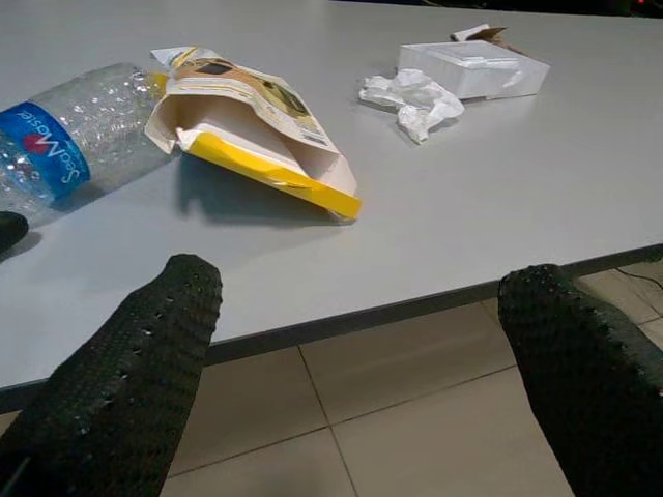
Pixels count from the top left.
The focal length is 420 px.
Let me know the depth of pixel (410,305).
Approximately 21.9 centimetres
Range to pixel (392,198)?
Approximately 28.3 centimetres
I'd like the distance from the camera to pixel (145,105).
Approximately 27.4 centimetres
Is pixel (247,121) farther from the camera than pixel (384,63), or is it the other way around?
Pixel (384,63)
How far away from the viewer does pixel (49,115) sit?
Approximately 22.3 centimetres
